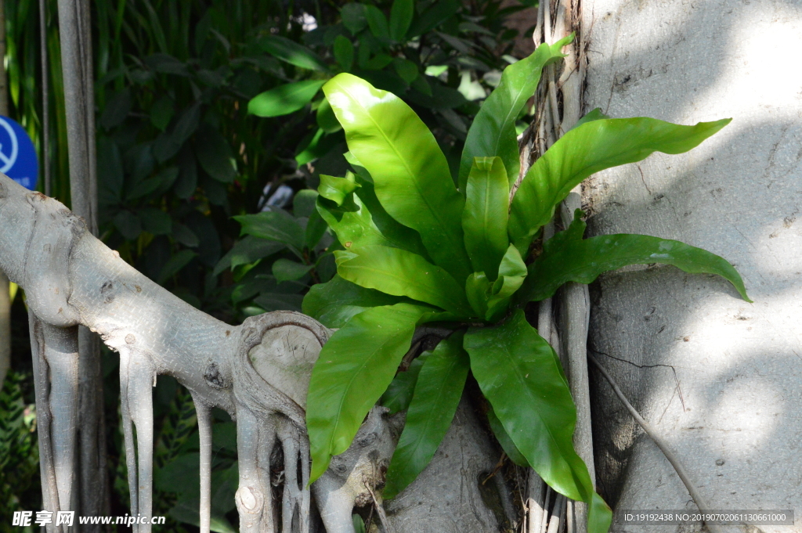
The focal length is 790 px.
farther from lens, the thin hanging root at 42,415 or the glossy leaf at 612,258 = thin hanging root
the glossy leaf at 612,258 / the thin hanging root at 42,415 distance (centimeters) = 91.4
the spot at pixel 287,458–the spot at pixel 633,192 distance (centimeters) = 63.4
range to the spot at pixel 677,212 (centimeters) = 111.6
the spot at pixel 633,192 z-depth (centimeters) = 116.0
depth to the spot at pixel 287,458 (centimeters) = 113.0
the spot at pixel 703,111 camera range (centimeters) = 111.4
